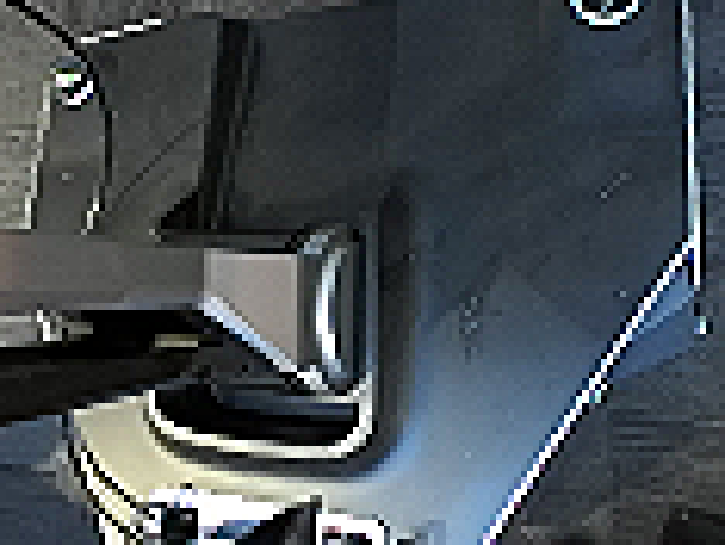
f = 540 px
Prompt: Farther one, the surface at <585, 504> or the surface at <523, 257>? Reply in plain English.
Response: The surface at <585, 504>, by depth.

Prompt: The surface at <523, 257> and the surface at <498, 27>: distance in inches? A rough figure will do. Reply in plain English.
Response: Best guess: 8 inches.

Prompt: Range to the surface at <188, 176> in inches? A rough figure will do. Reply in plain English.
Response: About 21 inches.

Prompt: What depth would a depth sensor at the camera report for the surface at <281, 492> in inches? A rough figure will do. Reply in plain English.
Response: Somewhere near 17 inches.

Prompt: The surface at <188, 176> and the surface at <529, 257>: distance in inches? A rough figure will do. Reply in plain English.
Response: It comes to 13 inches.

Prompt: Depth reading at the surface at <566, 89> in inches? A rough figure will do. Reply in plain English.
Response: About 16 inches from the camera.

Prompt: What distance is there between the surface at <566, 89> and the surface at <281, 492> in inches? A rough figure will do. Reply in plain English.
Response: I'd say 15 inches.

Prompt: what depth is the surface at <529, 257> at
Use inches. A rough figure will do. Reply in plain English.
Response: That's 16 inches.

